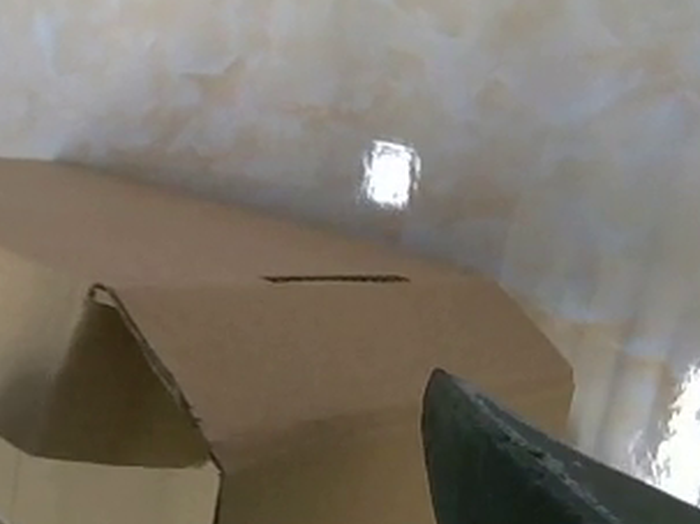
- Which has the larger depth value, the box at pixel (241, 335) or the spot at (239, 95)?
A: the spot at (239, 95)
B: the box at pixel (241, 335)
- A
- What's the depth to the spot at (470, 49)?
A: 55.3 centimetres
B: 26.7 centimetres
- B
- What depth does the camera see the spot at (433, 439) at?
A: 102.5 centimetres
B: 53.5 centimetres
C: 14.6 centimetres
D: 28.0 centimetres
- C
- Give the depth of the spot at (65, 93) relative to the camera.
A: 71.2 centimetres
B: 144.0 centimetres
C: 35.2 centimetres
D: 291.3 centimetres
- C
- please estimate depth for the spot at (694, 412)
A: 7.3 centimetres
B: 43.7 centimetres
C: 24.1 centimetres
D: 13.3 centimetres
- C
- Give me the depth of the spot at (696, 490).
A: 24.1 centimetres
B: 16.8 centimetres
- A
